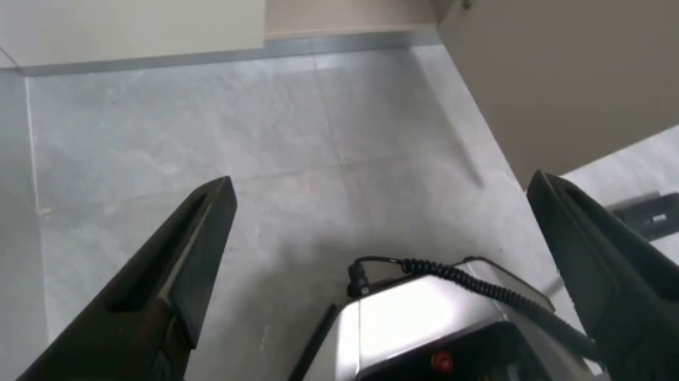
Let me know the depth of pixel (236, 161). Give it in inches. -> around 32.5 in
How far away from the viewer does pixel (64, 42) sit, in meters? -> around 0.636 m
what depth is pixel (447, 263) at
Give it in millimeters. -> around 843 mm
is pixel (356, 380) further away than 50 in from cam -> no
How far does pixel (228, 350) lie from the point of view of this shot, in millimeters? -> around 724 mm
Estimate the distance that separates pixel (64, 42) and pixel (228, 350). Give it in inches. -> around 22.9 in
